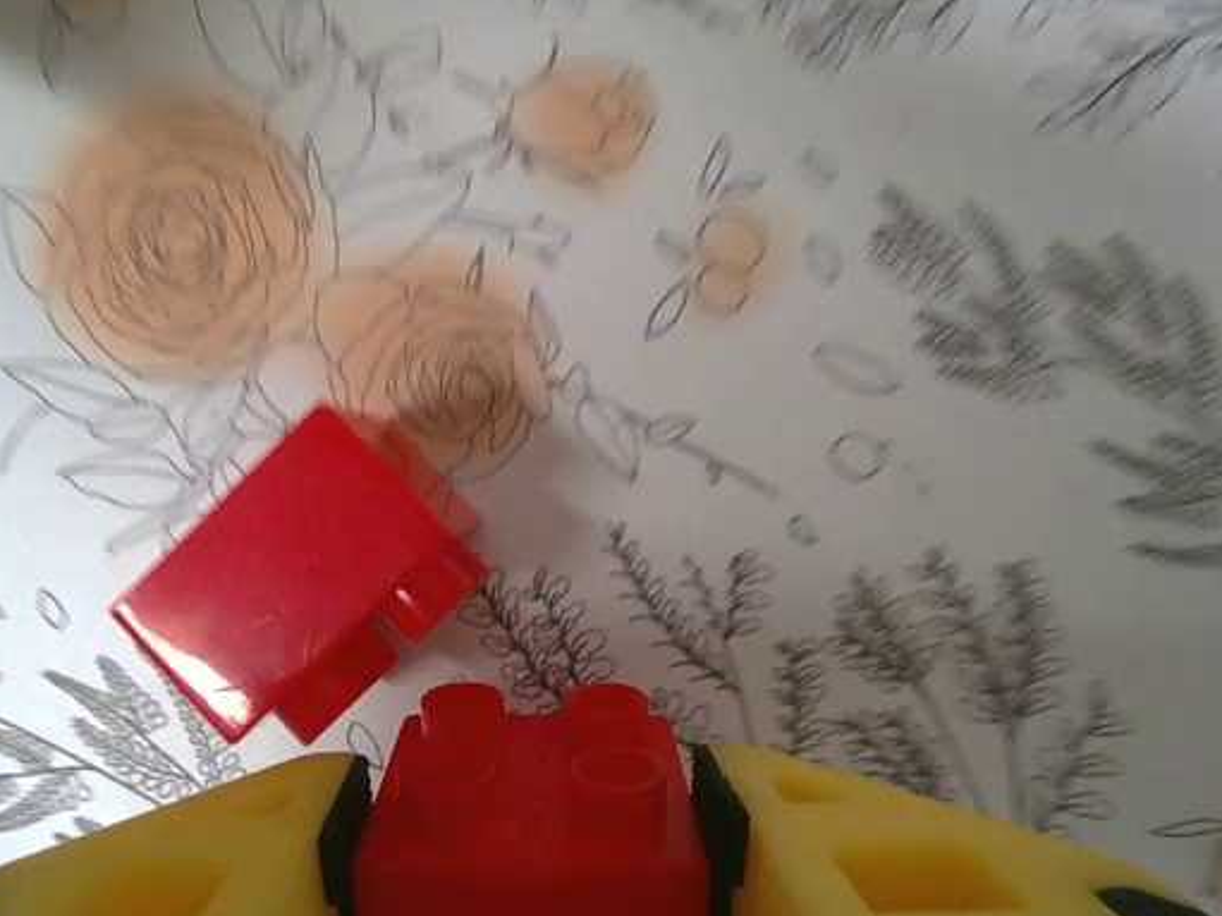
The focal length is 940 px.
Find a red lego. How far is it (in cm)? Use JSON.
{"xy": [335, 546], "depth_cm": 9.5}
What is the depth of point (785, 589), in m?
0.121
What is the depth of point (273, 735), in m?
0.125
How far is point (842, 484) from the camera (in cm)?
12.1
